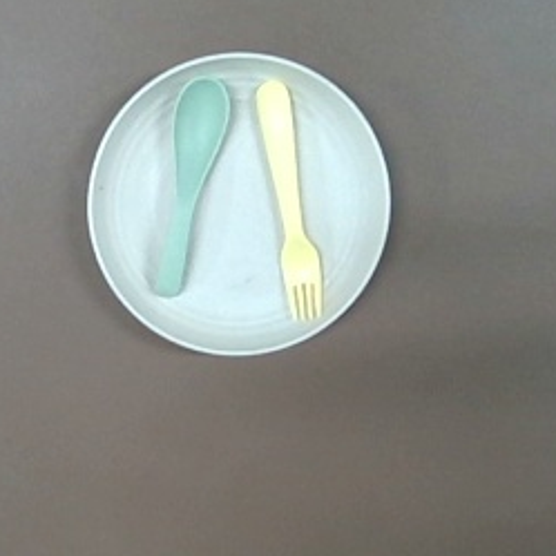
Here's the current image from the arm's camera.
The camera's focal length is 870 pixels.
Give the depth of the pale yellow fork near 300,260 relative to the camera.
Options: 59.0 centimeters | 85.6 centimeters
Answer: 59.0 centimeters
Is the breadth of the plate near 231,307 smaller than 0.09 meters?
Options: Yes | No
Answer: No
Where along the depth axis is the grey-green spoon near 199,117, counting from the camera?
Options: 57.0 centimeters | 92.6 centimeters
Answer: 57.0 centimeters
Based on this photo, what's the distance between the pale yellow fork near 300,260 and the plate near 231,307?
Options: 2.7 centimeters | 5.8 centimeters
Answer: 5.8 centimeters
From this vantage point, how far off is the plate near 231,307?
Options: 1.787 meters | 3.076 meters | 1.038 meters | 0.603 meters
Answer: 0.603 meters
